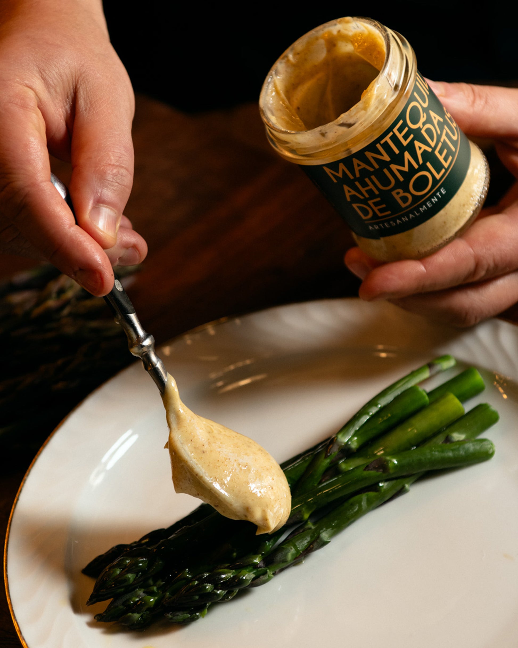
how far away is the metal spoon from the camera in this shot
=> 29.1 cm
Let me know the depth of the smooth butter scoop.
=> 29.7 cm
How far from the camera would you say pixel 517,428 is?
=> 32.7 cm
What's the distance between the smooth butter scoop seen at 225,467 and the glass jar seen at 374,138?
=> 11.8 cm
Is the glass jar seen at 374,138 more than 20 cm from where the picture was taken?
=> yes
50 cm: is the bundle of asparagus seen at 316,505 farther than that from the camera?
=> no
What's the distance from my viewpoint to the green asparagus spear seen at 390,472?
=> 31.0 cm
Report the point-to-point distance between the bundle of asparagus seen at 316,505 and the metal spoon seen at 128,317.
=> 9.2 cm
